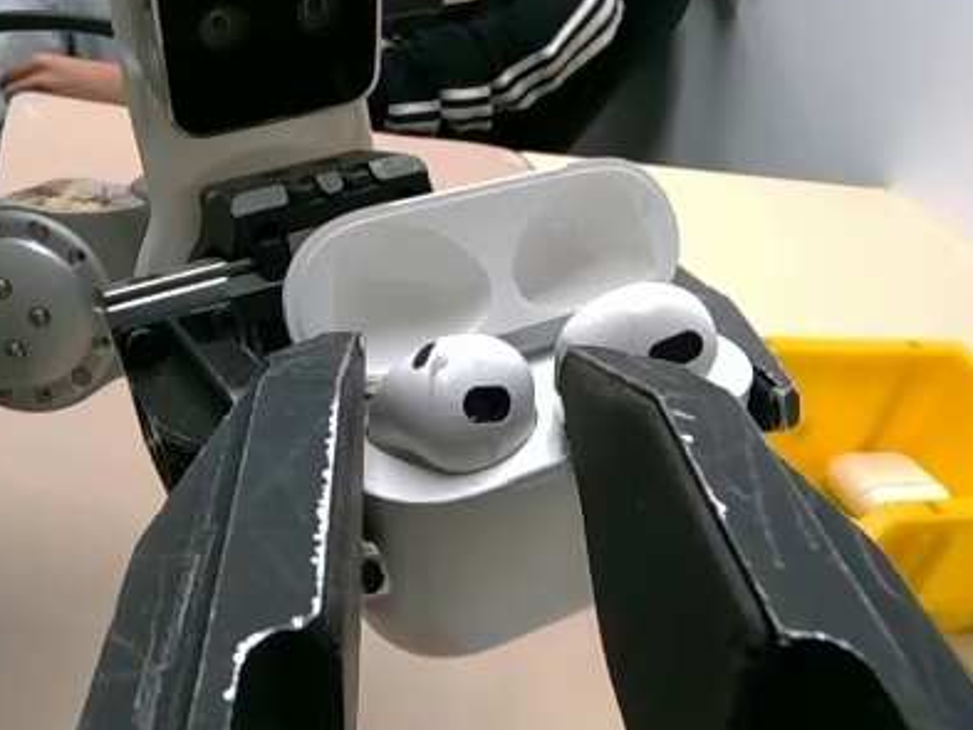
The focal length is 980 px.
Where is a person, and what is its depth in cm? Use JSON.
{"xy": [538, 16], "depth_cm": 95.8}
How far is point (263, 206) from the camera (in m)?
0.170
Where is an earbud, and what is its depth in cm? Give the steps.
Location: (454, 394)
Endpoints: (451, 335), (451, 473)
Apparent size = 473 - 335 = 138 px
Real size ~ 1.5 cm
Depth = focal length * real size / apparent size = 980 * 1.5 / 138 = 10.7 cm
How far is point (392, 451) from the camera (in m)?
0.110
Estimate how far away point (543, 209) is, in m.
0.129
